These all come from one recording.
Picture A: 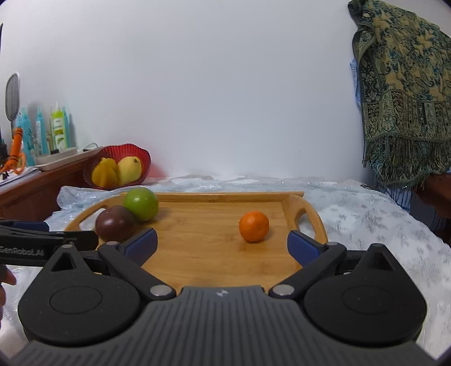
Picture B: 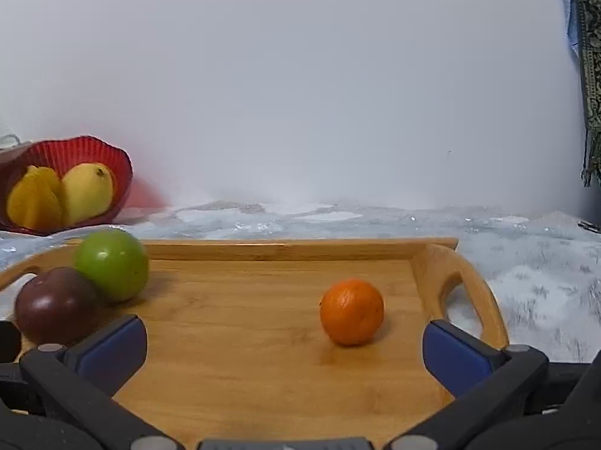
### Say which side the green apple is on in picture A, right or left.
left

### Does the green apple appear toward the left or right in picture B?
left

